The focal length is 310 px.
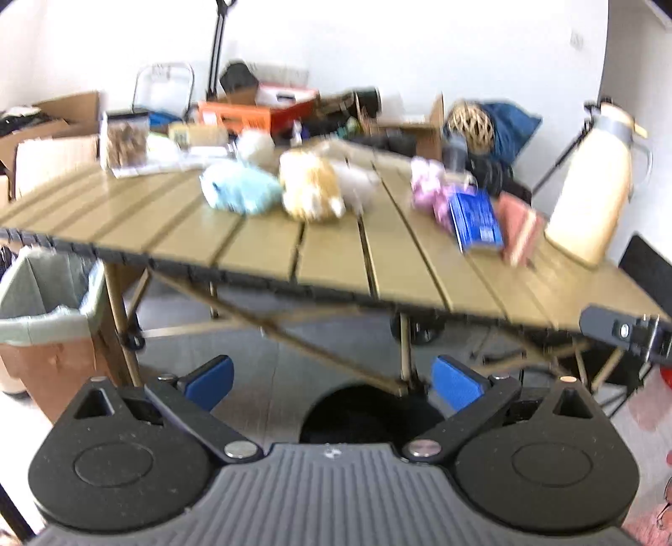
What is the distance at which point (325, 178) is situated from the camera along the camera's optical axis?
295 millimetres

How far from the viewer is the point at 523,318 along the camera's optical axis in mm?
238

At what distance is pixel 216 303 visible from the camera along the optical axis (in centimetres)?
31.7

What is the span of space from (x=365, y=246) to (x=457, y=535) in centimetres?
26.8

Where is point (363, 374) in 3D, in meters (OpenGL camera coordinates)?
(0.035, -0.114, -0.370)

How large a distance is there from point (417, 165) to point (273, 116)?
1.228ft

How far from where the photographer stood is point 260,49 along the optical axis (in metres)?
0.964

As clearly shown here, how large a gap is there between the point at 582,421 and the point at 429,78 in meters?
1.324

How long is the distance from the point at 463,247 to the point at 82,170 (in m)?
0.569

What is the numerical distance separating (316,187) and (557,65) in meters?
1.537

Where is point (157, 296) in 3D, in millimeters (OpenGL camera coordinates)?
(-567, -49, -893)

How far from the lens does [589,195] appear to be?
1.363 feet

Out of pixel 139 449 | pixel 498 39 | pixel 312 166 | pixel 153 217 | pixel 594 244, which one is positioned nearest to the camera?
pixel 139 449

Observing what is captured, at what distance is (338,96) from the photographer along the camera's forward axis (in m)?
1.007

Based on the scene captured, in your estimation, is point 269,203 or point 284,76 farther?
point 284,76

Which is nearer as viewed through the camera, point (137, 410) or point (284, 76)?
point (137, 410)

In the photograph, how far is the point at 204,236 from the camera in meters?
0.248

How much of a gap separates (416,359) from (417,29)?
123.5 cm

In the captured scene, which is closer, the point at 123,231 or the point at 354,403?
the point at 123,231

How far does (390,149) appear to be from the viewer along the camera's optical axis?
712 millimetres

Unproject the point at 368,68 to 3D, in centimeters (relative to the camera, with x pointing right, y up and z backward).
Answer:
(13.2, 82.9, -101.7)

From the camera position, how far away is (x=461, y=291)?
255 mm

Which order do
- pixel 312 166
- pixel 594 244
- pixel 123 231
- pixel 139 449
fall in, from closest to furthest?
pixel 139 449 → pixel 123 231 → pixel 312 166 → pixel 594 244
